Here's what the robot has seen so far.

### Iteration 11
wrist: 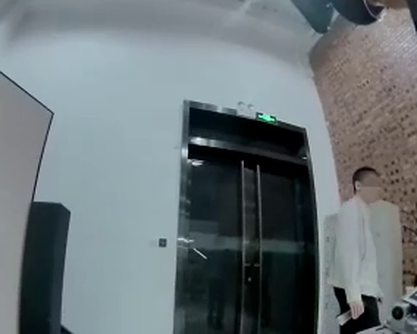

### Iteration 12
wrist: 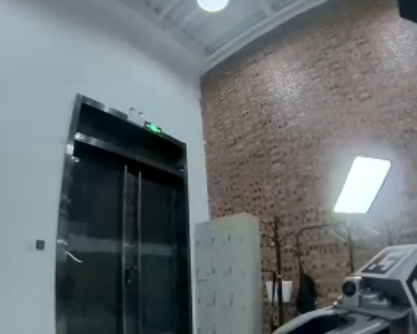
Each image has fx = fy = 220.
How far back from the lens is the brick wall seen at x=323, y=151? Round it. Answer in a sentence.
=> By my estimate, the brick wall seen at x=323, y=151 is 3.0 metres from the camera.
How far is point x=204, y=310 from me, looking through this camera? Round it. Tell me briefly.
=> Point x=204, y=310 has a depth from the camera of 2.7 metres.
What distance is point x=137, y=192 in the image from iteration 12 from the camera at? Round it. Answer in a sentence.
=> The camera's distance to point x=137, y=192 in the image from iteration 12 comes out to 3.0 metres.
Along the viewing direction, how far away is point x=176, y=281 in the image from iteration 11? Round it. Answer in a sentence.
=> In camera coordinates, point x=176, y=281 in the image from iteration 11 has a depth of 2.1 metres.
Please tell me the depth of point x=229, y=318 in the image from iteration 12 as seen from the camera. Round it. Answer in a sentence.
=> Point x=229, y=318 in the image from iteration 12 has a depth from the camera of 2.4 metres.
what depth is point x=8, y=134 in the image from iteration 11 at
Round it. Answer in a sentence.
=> From where the picture was taken, point x=8, y=134 in the image from iteration 11 is about 0.8 metres away.
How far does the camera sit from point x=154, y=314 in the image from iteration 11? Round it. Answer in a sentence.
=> Point x=154, y=314 in the image from iteration 11 lies at roughly 1.9 metres from the camera.
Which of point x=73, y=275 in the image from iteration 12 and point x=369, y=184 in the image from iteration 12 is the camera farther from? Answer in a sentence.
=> Checking point x=73, y=275 in the image from iteration 12 against point x=369, y=184 in the image from iteration 12, the farther from the camera turns out to be point x=73, y=275 in the image from iteration 12.
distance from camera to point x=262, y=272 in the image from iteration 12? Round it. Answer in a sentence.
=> From where the picture was taken, point x=262, y=272 in the image from iteration 12 is about 2.8 metres away.
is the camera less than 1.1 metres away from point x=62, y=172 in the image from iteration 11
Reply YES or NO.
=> NO
